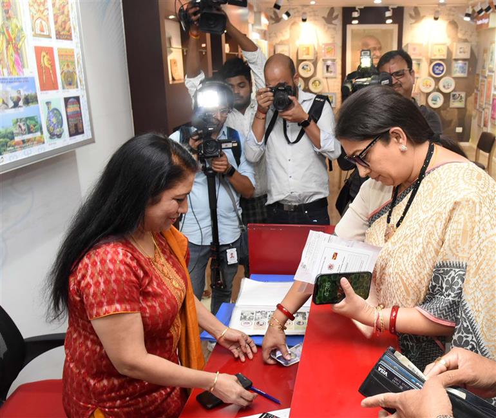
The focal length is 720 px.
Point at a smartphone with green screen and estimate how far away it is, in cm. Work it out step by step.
Location: (335, 289)
Edge pixels: (314, 292), (371, 279)
Size in the image = √((371 − 314)² + (292 − 279)²) = 58 px
True size ≈ 15.7 cm
Depth = focal length × true size ÷ size in the image = 720 × 15.7 ÷ 58 = 194.9 cm
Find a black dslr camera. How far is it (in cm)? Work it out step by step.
Location: (364, 76)
Edge pixels: (341, 89), (377, 69)
Size in the image = √((377 − 341)² + (89 − 69)²) = 41 px
True size ≈ 17.7 cm
Depth = focal length × true size ÷ size in the image = 720 × 17.7 ÷ 41 = 310.8 cm
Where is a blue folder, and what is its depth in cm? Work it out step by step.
Location: (230, 306)
Edge pixels: (200, 336), (294, 277)
Size in the image = √((294 − 200)² + (336 − 277)²) = 111 px
True size ≈ 39.0 cm
Depth = focal length × true size ÷ size in the image = 720 × 39.0 ÷ 111 = 253.0 cm
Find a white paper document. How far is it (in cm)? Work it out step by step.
Location: (333, 257)
Edge pixels: (301, 259), (379, 252)
Size in the image = √((379 − 301)² + (259 − 252)²) = 78 px
True size ≈ 21.8 cm
Depth = focal length × true size ÷ size in the image = 720 × 21.8 ÷ 78 = 201.2 cm
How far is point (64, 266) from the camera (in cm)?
203.8
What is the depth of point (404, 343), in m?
2.053
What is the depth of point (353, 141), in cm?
204.9
